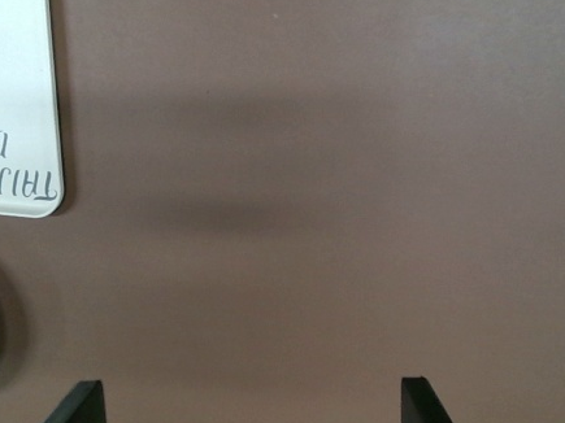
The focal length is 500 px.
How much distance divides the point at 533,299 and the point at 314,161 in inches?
9.36

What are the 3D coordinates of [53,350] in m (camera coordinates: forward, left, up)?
(0.573, 0.259, -0.159)

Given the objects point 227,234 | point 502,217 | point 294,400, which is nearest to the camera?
point 502,217

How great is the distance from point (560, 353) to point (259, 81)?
37.8 cm

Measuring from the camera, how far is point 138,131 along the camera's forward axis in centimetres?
48.0

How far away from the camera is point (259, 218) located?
48.4 centimetres

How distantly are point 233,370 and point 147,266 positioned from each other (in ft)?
0.470

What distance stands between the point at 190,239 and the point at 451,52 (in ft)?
0.971

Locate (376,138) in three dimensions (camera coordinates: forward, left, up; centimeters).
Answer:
(44.3, -8.3, 6.5)

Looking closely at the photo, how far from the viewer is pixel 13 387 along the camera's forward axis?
0.599m

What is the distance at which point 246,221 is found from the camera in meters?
0.487

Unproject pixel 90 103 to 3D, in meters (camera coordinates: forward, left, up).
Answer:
(0.480, 0.184, 0.104)

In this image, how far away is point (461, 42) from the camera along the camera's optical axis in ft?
1.341

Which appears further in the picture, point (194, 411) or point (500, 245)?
point (194, 411)

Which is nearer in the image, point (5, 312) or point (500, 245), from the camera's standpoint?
point (500, 245)

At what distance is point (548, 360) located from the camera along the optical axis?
1.552 feet

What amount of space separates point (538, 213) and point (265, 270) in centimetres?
25.5

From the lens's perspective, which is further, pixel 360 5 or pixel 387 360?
pixel 387 360

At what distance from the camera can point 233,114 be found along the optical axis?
46.0 centimetres

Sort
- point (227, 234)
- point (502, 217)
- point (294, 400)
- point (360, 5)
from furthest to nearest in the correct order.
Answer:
point (294, 400) > point (227, 234) > point (502, 217) > point (360, 5)

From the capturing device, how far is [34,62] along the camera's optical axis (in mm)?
474

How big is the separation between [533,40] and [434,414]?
37.2cm

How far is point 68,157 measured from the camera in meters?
0.501
